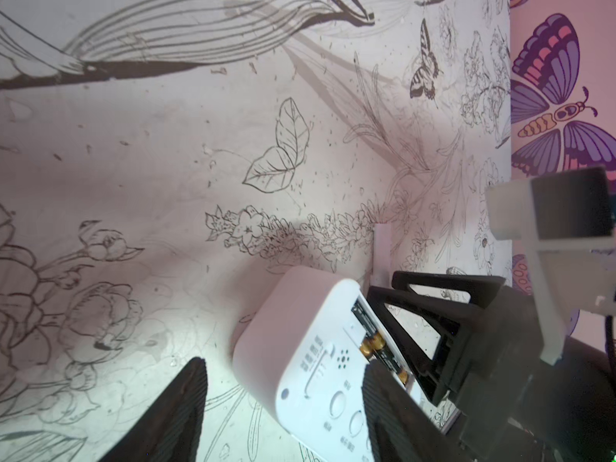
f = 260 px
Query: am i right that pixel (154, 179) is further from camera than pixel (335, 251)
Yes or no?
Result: no
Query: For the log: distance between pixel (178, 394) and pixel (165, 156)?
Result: 0.099 m
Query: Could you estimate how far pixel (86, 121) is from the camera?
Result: 0.100 m
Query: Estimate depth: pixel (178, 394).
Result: 0.070 m
